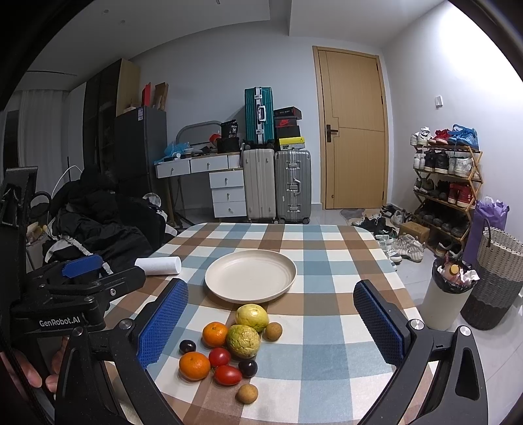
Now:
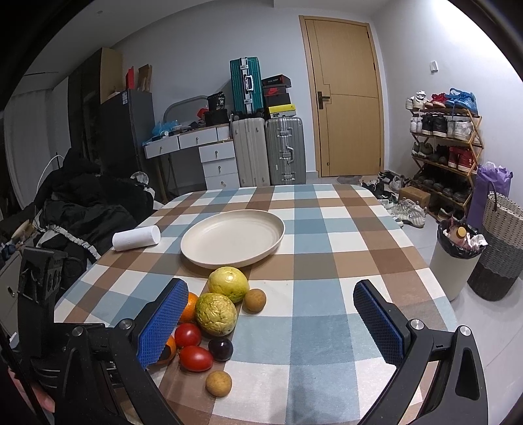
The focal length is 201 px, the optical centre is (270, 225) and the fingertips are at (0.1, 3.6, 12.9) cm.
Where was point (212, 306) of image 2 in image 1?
[244, 335]
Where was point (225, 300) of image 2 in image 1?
[253, 331]
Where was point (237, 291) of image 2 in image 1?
[260, 324]
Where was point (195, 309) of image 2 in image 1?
[226, 337]
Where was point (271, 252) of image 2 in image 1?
[285, 291]
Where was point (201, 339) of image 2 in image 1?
[230, 361]
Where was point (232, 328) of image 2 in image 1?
[256, 352]
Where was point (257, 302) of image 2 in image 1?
[276, 333]
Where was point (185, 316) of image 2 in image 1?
[217, 342]
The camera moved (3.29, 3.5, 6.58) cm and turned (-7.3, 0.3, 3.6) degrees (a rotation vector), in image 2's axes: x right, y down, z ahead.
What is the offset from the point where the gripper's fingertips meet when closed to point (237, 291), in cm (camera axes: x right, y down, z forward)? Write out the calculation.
Same point in image 1: (260, 324)
Lens distortion: small
Corrected for the turn = (260, 324) rotated by (7.3, -0.3, -3.6) degrees = (265, 294)
Disparity in x = 265 - 237 = 28 px
Pixels from centre = 265 - 270 = -5 px
Depth = (focal length · move right - pixels from centre · move ahead) / disparity = (201 · 3.29 - (-5) · 6.58) / 28 = (661.29 - (-32.9)) / 28 = 694.19 / 28 = 24.8 cm
Right of the camera ≈ -4.3 cm
Down from the camera ≈ 8.5 cm
Offset = (right, down, depth) - fingertips = (-4.3, 8.5, 24.8) - (0.1, 3.6, 12.9) = (-4.4, 4.9, 11.9) cm
Is that point where the fingertips would close? no
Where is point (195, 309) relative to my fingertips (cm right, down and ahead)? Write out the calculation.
Same point in image 1: (226, 337)
Lens distortion: too large to triangulate
Depth ≈ 20.5 cm
Right of the camera ≈ -8.6 cm
Down from the camera ≈ 9.6 cm
Offset = (right, down, depth) - fingertips = (-8.6, 9.6, 20.5) - (0.1, 3.6, 12.9) = (-8.7, 6.0, 7.6) cm
Is that point where the fingertips would close? no
